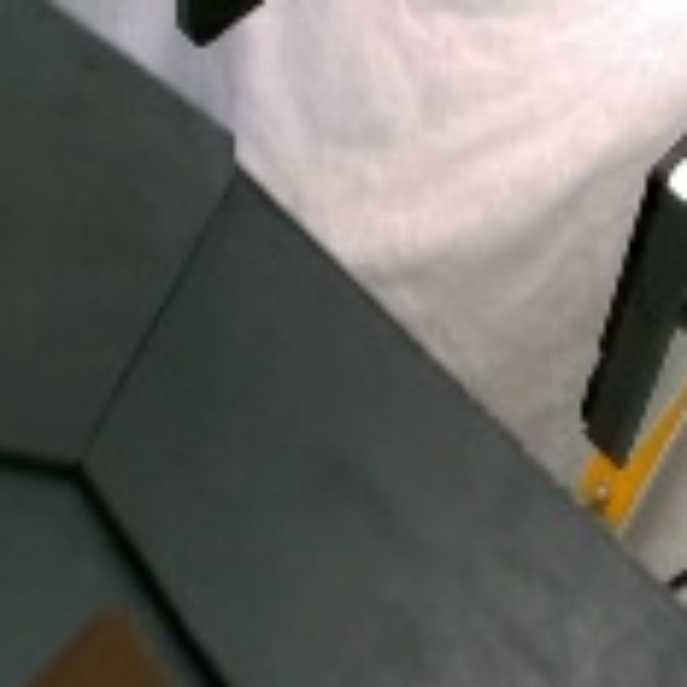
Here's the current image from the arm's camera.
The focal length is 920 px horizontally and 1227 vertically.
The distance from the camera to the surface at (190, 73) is 83 cm.
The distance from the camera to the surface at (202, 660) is 45 cm.
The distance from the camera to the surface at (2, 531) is 44 cm.
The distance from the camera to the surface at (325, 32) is 76 cm.
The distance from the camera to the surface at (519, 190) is 64 cm.
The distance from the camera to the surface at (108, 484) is 51 cm.
